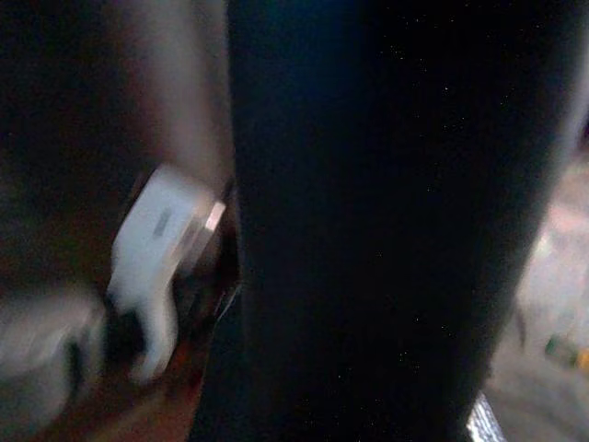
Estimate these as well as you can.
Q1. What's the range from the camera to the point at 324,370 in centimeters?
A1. 6.6

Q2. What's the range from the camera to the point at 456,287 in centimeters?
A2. 6.1

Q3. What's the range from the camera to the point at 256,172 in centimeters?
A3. 6.1

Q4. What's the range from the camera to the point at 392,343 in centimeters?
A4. 6.4

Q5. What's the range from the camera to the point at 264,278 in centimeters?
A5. 6.3

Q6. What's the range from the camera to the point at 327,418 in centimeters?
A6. 6.8

